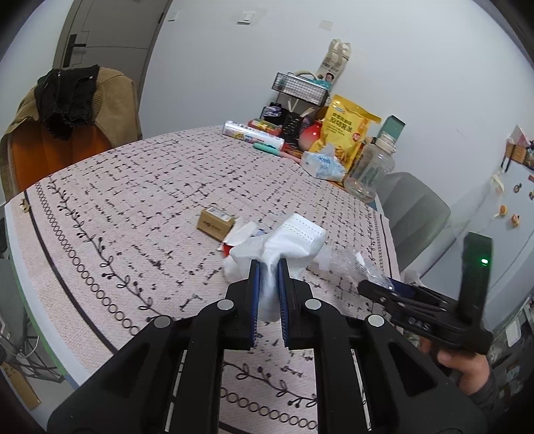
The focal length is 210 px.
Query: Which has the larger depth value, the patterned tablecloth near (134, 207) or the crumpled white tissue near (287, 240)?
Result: The farther one is the patterned tablecloth.
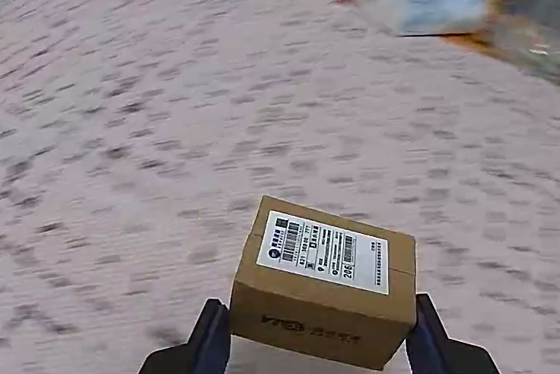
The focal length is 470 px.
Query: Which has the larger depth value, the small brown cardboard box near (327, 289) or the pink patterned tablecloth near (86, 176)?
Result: The farther one is the pink patterned tablecloth.
